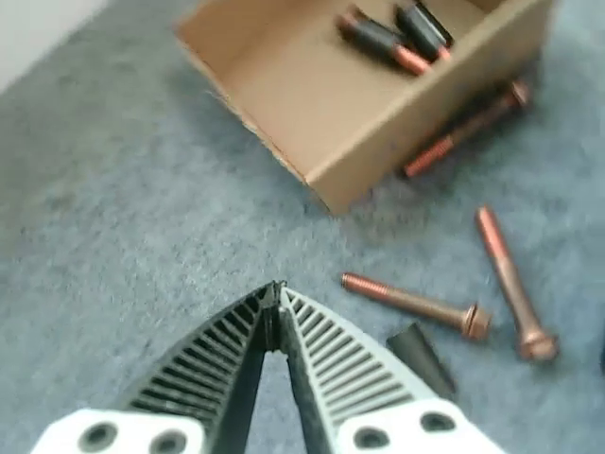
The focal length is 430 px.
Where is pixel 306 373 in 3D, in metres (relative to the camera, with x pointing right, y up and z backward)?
(0.001, -0.033, -0.095)

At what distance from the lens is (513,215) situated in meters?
0.21

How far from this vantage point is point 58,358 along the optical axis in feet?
0.94

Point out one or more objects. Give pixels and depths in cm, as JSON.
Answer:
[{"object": "sleeve", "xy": [421, 355], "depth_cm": 19.5}]

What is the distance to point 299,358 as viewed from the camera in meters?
0.10

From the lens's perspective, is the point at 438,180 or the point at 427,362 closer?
the point at 427,362

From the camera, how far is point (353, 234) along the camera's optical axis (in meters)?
0.24

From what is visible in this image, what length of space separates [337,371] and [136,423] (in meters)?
0.04

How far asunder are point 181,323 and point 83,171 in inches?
6.16

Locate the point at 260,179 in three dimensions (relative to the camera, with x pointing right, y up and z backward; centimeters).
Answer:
(-2.7, 3.0, -27.2)

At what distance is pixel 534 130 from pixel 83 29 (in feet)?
1.26

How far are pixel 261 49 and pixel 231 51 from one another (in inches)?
0.85

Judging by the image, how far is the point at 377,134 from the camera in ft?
0.66

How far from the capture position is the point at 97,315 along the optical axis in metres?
0.28

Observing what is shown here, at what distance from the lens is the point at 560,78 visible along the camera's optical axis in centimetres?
22.7

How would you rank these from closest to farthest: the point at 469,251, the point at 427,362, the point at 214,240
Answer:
the point at 427,362
the point at 469,251
the point at 214,240

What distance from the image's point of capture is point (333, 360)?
0.10m

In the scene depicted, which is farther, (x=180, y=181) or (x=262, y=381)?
(x=180, y=181)
